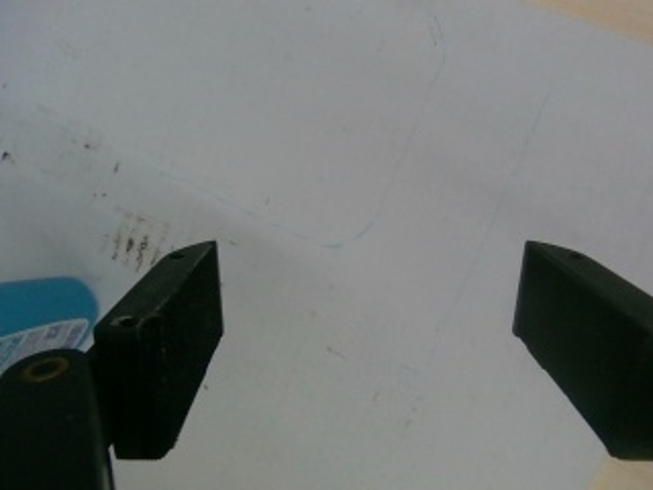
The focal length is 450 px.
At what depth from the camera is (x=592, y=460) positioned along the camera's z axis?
27.8 cm

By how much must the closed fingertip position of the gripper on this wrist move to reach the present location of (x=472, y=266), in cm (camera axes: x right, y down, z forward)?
(8.7, 0.8, 18.0)

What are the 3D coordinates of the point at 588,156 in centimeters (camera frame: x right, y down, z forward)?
(16.7, -5.7, 28.1)

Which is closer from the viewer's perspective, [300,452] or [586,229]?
[586,229]

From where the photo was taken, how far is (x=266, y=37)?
32.0 centimetres

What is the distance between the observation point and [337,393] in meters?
0.307

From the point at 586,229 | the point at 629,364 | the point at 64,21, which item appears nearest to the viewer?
the point at 629,364

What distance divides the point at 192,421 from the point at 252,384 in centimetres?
5.5

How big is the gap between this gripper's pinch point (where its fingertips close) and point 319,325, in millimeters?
205

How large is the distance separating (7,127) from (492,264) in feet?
1.285

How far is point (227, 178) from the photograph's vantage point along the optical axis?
1.063 ft

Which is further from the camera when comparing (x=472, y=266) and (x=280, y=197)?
(x=280, y=197)

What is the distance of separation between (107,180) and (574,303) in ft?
1.124

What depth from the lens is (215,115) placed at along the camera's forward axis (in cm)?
32.7

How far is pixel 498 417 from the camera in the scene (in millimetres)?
288

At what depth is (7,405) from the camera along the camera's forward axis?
5.9cm

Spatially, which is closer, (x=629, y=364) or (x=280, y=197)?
(x=629, y=364)

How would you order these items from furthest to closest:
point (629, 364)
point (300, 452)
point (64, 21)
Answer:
point (64, 21)
point (300, 452)
point (629, 364)

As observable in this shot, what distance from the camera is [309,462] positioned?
1.019ft

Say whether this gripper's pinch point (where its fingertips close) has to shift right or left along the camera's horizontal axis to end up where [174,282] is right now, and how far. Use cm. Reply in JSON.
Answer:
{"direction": "left", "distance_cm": 3.8}

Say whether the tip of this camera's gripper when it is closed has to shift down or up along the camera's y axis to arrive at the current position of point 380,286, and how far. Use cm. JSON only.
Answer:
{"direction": "down", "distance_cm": 2.2}

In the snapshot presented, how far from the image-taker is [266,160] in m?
0.319

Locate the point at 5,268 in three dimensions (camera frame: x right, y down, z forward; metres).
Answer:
(-0.261, 0.019, 0.359)

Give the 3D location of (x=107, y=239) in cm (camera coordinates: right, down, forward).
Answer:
(-16.9, -0.4, 34.1)

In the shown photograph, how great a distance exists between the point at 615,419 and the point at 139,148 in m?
0.341

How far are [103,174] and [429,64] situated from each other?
0.840 ft

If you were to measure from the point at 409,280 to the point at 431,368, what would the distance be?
6.0 centimetres
